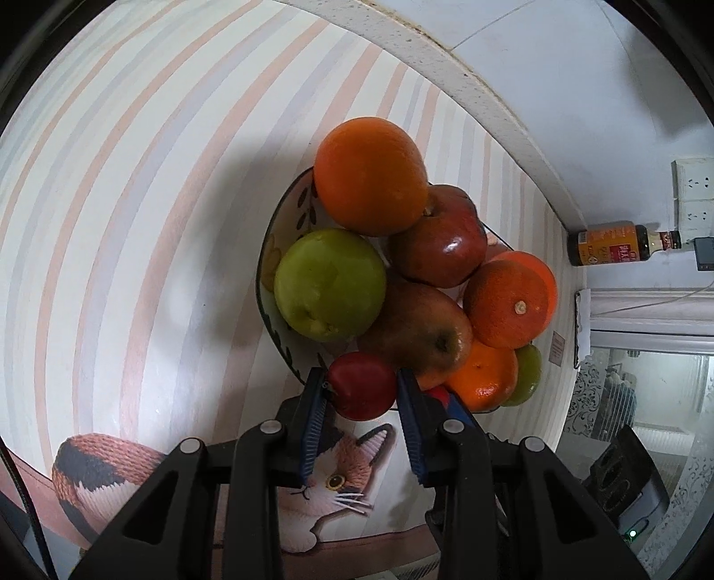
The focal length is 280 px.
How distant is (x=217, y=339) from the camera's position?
0.469 ft

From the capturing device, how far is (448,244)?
0.459ft

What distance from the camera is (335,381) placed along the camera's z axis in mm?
110

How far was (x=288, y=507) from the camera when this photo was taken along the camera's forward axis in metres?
0.158

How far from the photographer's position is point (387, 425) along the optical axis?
0.199m

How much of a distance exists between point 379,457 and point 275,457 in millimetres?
158

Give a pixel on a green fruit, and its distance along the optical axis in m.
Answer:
[329,283], 0.112 m

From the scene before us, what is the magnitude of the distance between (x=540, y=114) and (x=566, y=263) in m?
0.277

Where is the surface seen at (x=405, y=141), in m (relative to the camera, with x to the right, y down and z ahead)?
(0.022, -0.075, 0.110)

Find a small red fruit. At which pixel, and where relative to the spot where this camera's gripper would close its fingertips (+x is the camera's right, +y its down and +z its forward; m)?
(363, 386), offset (0.002, -0.001, -0.022)

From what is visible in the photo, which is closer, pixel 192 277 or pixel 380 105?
pixel 192 277

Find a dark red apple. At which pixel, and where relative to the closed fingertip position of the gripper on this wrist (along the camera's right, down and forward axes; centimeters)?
(440, 237), offset (4.4, -7.0, 0.9)

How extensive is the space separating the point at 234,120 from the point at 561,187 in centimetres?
44.2

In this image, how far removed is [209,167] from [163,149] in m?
0.037

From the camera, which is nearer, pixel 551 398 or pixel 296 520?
pixel 296 520

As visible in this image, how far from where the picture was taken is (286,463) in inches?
2.54

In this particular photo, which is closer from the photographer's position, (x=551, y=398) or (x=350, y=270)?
(x=350, y=270)

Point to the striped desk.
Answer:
[134,179]

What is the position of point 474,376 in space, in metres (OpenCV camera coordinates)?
(0.079, 0.050, 0.170)

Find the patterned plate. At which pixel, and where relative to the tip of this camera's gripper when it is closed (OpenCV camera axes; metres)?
[267,268], offset (-0.045, -0.052, -0.001)

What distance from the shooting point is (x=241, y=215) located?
0.149 metres

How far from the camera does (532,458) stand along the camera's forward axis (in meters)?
0.057
